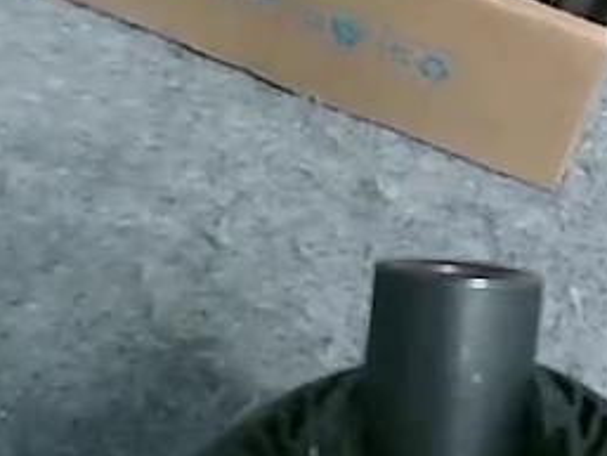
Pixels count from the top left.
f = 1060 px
> Range to the spot at (549, 180)? Reply in plain English.
The depth is 262 mm.
> Distance between the spot at (17, 268) and the spot at (128, 142) please
Reply in plain English.
42 mm or so.
> How far back from the lens is the spot at (483, 121)? Reply in plain English.
The camera is 258 mm from the spot at (483, 121).
> Please report the distance between the lens and the spot at (62, 261). Reply in plain English.
240 mm from the camera.
> Compute the norm of the vector from the spot at (1, 277) to the spot at (346, 185). Reply in plain English.
About 78 mm.
> I'd like the distance from the camera to the spot at (1, 277). Reply in plain English.
Estimated at 236 mm.
> Tell me how far into the scene the spot at (128, 142) sits, measured from the camera. Reply in plain English.
That's 264 mm.
